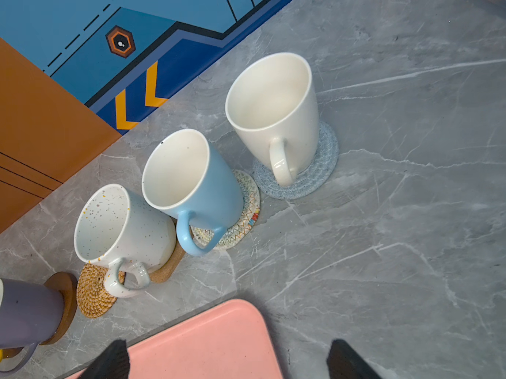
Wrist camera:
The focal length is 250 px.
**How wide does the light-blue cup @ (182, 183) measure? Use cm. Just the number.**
7.5

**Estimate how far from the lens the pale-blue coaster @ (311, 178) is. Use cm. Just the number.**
28.4

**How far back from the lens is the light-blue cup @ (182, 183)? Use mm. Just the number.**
296

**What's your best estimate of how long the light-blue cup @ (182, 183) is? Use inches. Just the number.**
4.6

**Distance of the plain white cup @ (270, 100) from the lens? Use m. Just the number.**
0.269

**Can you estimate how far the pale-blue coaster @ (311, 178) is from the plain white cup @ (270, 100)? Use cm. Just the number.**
9.3

